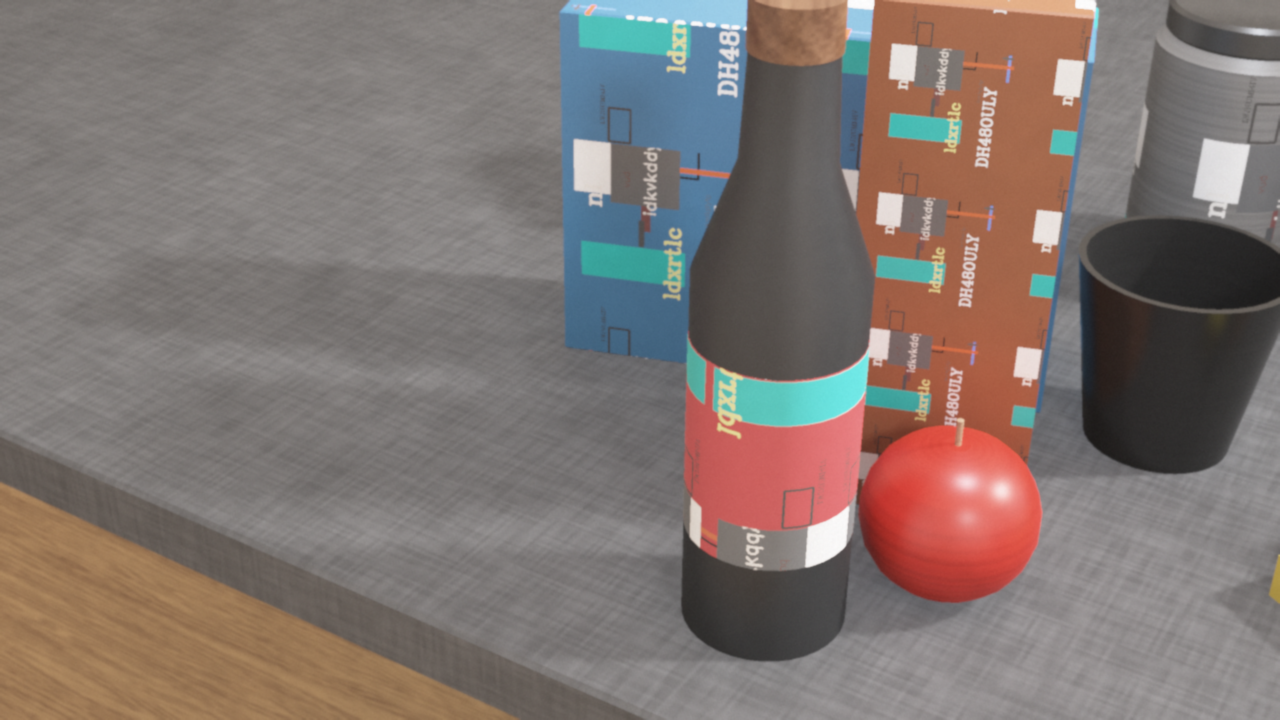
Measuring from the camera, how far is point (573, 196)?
0.736m

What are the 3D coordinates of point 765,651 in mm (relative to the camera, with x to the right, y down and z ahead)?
(44, 102, 586)

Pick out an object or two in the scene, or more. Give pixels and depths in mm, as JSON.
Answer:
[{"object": "cup", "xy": [1171, 356], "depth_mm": 654}]

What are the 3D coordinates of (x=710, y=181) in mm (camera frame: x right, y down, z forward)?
(30, -76, 715)

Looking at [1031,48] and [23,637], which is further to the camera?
[23,637]

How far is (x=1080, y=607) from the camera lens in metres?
0.616

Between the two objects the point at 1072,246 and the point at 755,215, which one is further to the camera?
the point at 1072,246

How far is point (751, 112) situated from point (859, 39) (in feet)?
0.581

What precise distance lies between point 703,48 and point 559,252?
20.0cm

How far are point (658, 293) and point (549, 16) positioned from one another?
0.479 m

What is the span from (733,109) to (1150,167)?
245 millimetres

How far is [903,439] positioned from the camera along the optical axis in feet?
2.007

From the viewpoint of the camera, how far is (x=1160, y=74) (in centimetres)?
80.2

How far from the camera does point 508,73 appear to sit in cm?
107.8

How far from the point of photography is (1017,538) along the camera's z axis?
589 mm

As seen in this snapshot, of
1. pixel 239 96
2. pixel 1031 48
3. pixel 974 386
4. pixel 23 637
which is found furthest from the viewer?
pixel 23 637

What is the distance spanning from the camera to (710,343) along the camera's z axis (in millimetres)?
537

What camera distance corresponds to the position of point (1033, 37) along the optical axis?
560 millimetres
